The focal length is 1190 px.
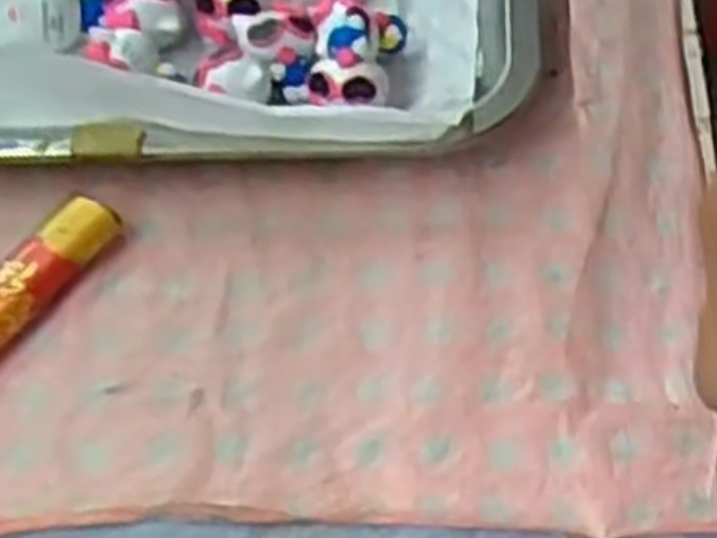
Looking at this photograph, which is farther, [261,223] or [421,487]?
[261,223]

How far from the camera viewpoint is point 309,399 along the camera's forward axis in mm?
353

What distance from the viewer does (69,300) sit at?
0.383 metres

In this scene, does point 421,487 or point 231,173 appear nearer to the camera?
point 421,487

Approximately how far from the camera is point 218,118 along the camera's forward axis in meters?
0.386

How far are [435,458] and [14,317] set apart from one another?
132mm

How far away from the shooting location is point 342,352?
0.361m

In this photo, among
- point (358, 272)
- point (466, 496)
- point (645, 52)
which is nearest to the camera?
point (466, 496)

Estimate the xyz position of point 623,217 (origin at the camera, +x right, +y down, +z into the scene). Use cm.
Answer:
(8.7, -1.7, 38.4)

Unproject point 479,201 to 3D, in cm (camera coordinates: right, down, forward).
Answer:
(4.0, -2.2, 38.8)

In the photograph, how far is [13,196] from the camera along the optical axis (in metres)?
0.409

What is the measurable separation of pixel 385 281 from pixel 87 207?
95mm

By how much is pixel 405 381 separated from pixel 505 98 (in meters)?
0.102

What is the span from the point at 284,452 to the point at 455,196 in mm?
103

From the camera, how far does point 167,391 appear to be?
0.358 metres

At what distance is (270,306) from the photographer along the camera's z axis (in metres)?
0.372

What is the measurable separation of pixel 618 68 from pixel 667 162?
0.141 ft

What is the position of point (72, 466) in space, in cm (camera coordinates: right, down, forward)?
(-7.9, 5.6, 34.7)

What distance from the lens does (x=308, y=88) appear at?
1.331 feet

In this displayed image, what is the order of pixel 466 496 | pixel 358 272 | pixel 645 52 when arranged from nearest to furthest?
pixel 466 496 → pixel 358 272 → pixel 645 52

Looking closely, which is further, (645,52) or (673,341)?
(645,52)

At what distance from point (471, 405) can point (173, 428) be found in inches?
3.38

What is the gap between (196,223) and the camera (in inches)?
15.69
